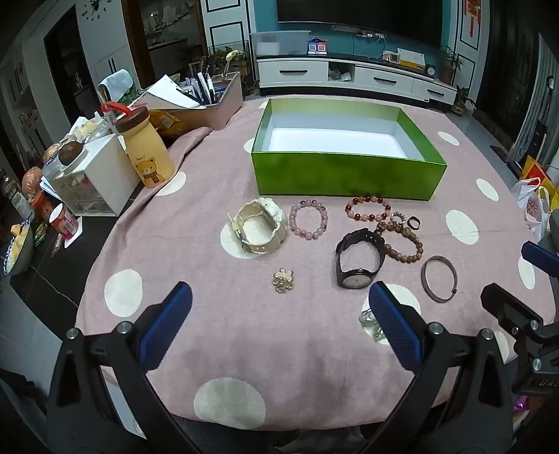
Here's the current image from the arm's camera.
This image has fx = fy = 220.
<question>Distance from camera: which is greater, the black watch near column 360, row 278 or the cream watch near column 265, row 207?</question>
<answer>the cream watch</answer>
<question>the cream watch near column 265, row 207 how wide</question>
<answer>5.8 cm</answer>
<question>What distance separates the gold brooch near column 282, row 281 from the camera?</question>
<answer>21.4 cm</answer>
